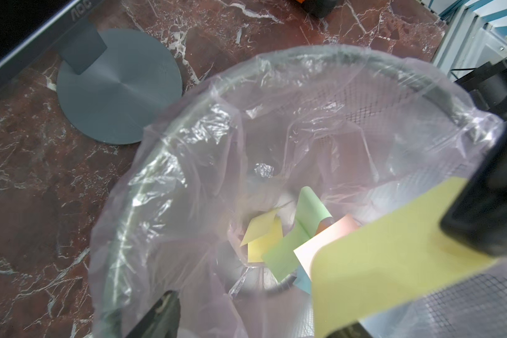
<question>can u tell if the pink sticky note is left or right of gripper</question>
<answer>right</answer>
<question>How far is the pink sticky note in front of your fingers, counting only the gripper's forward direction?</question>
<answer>11.7 cm</answer>
